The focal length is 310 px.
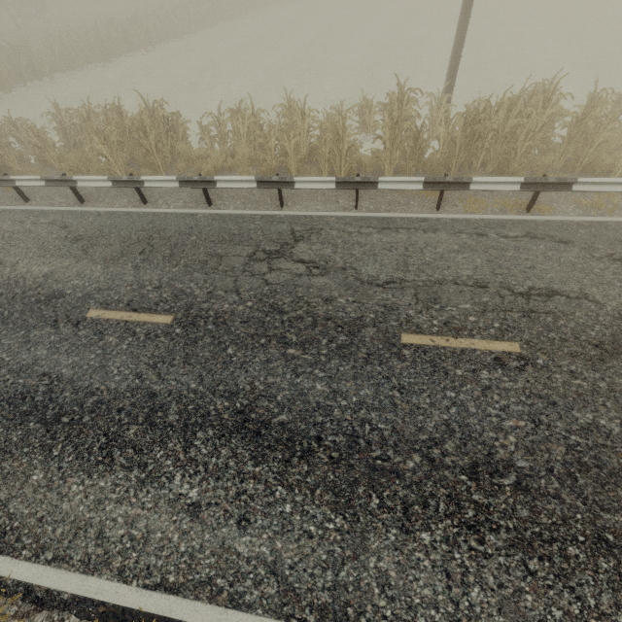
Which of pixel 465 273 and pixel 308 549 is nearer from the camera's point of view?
pixel 308 549

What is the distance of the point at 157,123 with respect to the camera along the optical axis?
9930 mm

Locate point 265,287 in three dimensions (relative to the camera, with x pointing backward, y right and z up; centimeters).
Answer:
(-607, -88, 46)

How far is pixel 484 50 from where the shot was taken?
1812cm

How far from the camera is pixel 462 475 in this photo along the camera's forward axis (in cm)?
380

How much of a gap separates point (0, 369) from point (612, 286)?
1068 cm

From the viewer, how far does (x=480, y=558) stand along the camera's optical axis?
10.9ft

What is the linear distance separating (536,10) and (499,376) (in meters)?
33.7

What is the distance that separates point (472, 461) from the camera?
389cm

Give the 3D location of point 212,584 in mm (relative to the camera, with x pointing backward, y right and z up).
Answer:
(-3408, -1081, -2998)

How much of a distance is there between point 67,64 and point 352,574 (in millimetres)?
31982

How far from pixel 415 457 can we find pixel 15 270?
904 centimetres

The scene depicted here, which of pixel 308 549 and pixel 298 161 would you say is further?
pixel 298 161

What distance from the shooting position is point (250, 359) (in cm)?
505

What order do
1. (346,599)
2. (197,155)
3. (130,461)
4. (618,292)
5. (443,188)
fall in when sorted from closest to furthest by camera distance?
(346,599)
(130,461)
(618,292)
(443,188)
(197,155)

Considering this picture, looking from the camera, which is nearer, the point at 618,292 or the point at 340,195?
the point at 618,292

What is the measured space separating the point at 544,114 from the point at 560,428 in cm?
793

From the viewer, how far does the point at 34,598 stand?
3533mm

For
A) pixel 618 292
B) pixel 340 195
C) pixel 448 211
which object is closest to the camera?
pixel 618 292

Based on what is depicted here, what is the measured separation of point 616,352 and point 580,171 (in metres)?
6.18

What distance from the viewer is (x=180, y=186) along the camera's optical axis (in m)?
7.94

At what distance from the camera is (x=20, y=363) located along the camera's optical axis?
17.6ft

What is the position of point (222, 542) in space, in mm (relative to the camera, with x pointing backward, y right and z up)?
(-3617, -1034, -2696)
